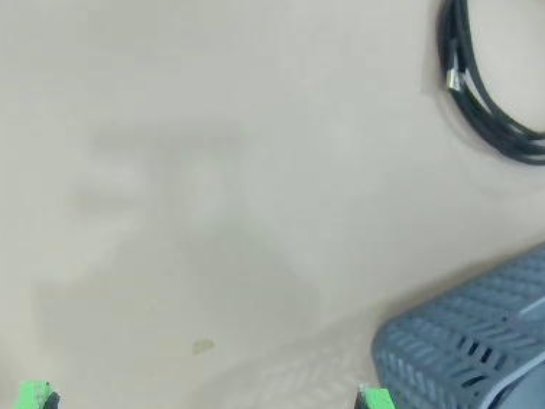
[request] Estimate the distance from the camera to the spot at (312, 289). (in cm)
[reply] 31.0
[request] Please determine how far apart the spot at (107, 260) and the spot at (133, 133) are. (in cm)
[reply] 7.1
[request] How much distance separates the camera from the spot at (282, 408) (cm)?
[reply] 30.9
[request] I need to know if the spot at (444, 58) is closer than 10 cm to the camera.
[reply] no
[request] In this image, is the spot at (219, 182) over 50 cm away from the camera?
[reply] no
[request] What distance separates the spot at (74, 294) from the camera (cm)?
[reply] 27.5
